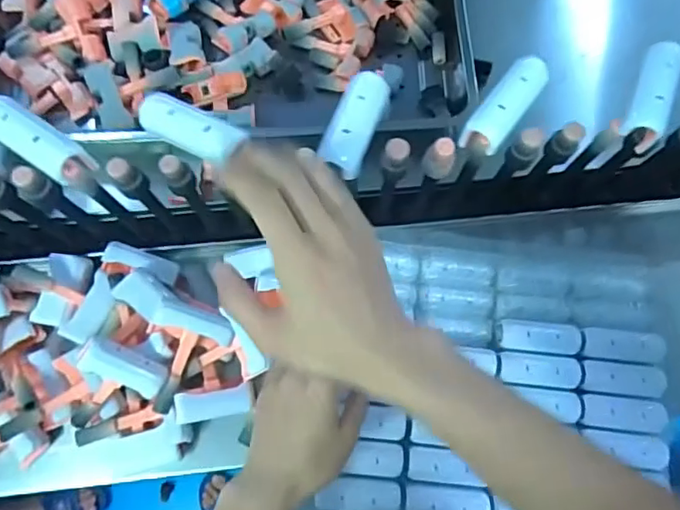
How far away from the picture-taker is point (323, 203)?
331 millimetres

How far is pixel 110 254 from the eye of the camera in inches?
23.65

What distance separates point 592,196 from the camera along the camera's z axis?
2.084 ft

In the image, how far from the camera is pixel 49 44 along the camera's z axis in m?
0.69

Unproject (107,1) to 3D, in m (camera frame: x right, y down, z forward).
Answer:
(-0.293, -0.320, 0.715)

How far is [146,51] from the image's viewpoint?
0.67m

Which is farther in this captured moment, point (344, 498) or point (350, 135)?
point (344, 498)

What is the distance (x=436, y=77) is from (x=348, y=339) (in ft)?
1.57

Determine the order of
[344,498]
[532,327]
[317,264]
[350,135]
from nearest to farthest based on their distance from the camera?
[317,264] → [350,135] → [344,498] → [532,327]

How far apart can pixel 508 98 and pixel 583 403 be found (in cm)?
30.5

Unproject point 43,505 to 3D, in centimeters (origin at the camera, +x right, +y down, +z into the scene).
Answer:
(-68.2, 57.8, 132.1)

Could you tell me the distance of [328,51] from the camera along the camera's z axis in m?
0.70

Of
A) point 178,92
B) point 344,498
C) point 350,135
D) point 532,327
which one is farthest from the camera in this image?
point 178,92

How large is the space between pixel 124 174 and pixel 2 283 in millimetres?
256

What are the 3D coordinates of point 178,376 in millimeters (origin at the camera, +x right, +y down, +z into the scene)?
(-156, 119, 551)

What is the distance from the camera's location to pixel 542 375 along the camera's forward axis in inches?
20.79

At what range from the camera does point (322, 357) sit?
12.98 inches

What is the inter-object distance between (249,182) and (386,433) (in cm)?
30.4

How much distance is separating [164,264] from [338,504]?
0.30 meters

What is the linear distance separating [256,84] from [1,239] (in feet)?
1.13

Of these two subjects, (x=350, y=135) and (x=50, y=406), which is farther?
(x=50, y=406)

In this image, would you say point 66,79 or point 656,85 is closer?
point 656,85

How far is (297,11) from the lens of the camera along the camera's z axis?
723mm
